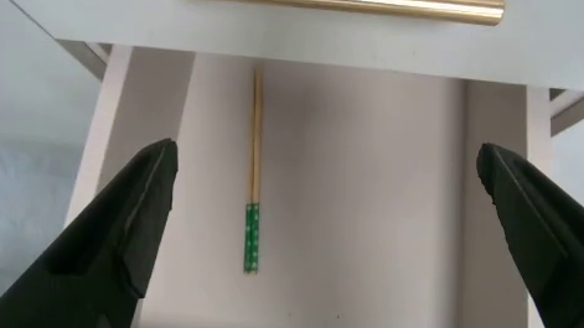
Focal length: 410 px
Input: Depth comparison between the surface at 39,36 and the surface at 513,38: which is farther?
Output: the surface at 39,36
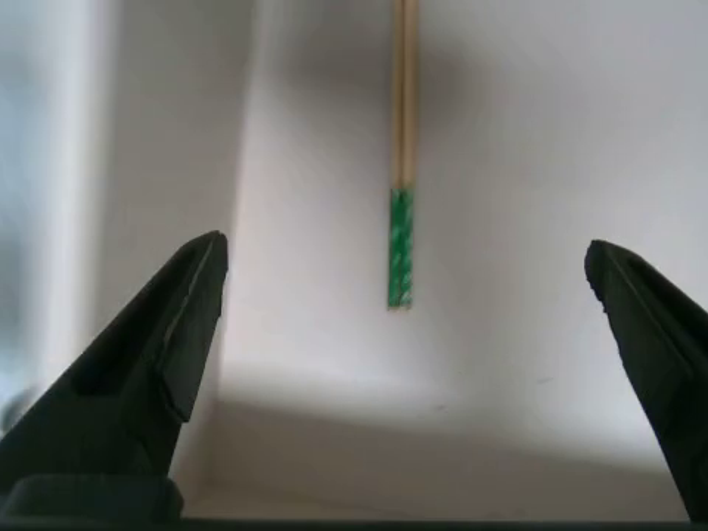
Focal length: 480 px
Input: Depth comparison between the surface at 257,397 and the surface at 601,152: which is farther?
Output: the surface at 257,397
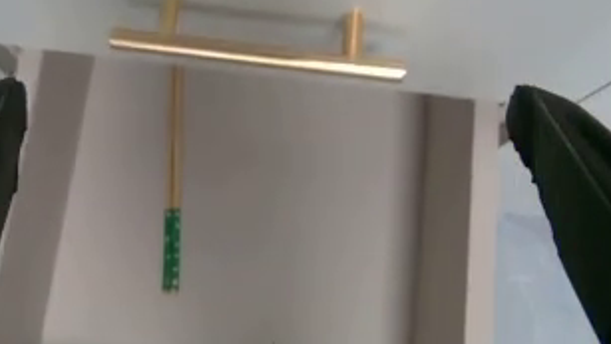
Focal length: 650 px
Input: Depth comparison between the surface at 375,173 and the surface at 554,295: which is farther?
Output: the surface at 554,295
